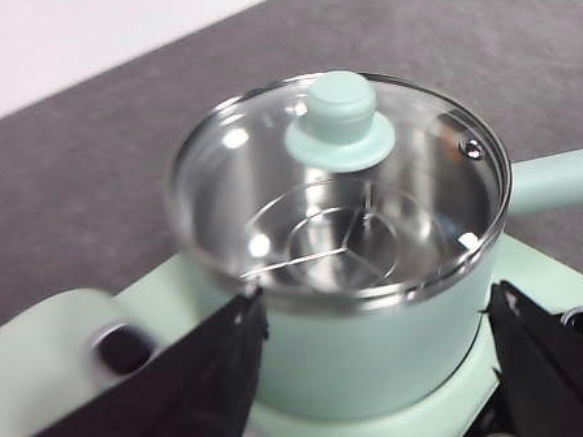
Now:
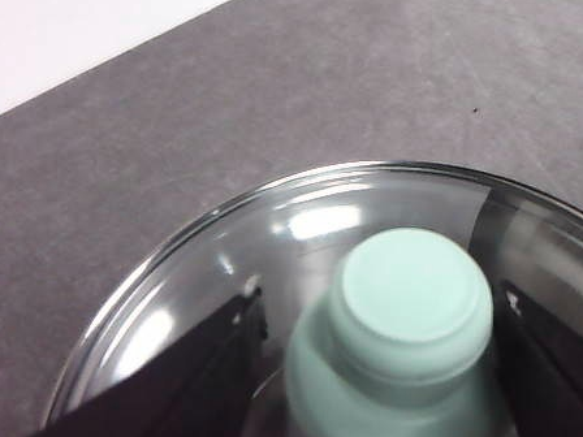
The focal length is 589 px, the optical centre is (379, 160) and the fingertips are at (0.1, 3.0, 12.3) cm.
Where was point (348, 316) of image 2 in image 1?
[312, 98]
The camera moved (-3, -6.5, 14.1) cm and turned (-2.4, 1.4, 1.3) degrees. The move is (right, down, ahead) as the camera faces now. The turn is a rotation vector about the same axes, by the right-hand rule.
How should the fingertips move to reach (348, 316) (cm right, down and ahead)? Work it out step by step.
Match in image 1: (312, 98)
Lens distortion: small
Without the rotation = (312, 98) rotated by (2.4, -1.4, -1.3) degrees = (295, 74)
Shift in y = 74 - 316 = -242 px
Pixels from centre = 74 - 160 = -86 px
Depth = (focal length × move down - pixels from centre × move ahead) / shift = (589 × (-6.5) - (-86) × 14.1) / (-242) = (-3828.5 - (-1212.6)) / (-242) = -2615.9 / (-242) = 10.8 cm
Right of the camera = (x - centre x) × depth / focal length = (348 - 379) × 10.8 / 589 = -0.6 cm
Down from the camera = (y - centre y) × depth / focal length = (316 - 160) × 10.8 / 589 = 2.9 cm
Offset = (right, down, depth) - fingertips = (-0.6, 2.9, 10.8) - (0.1, 3.0, 12.3) = (-0.7, -0.1, -1.5) cm
Between the fingers? yes
